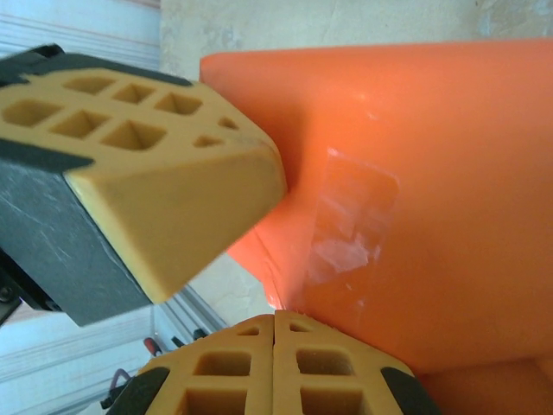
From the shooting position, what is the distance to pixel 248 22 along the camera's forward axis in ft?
1.155

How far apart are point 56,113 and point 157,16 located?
0.591 meters

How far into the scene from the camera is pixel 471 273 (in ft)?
0.175

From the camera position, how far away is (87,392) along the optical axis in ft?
2.149

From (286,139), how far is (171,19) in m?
0.518

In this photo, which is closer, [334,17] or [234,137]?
[234,137]

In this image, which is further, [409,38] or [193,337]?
[193,337]

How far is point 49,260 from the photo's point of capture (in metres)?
0.073

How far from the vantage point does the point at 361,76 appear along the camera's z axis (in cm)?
6.3

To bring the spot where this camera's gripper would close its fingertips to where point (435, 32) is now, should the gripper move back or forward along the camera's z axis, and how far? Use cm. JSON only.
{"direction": "forward", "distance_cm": 11.0}

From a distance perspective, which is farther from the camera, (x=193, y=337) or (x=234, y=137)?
(x=193, y=337)

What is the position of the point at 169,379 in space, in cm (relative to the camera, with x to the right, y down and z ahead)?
(-1.9, 3.1, 6.0)

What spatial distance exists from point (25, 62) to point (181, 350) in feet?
0.274

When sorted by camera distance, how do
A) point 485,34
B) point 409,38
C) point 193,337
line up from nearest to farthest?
point 485,34 < point 409,38 < point 193,337

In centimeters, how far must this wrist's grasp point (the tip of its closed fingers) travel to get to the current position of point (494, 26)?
19.4

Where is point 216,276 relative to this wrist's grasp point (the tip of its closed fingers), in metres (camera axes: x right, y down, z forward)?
(-0.079, 0.061, 0.365)

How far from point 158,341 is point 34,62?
2.278 feet

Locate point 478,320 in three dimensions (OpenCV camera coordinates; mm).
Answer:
(32, 18, 54)

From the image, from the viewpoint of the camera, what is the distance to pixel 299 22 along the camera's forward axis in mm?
293

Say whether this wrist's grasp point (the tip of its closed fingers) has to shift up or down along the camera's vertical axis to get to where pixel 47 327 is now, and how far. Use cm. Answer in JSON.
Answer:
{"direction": "down", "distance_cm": 17.8}

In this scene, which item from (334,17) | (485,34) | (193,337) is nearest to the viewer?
(485,34)

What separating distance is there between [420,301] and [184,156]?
0.051 m

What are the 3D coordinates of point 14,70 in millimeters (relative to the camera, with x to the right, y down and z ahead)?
(-64, -33, 84)

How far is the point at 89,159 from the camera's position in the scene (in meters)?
0.060

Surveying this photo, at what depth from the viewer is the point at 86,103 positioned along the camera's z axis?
0.248 ft

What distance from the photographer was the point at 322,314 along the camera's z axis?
80mm
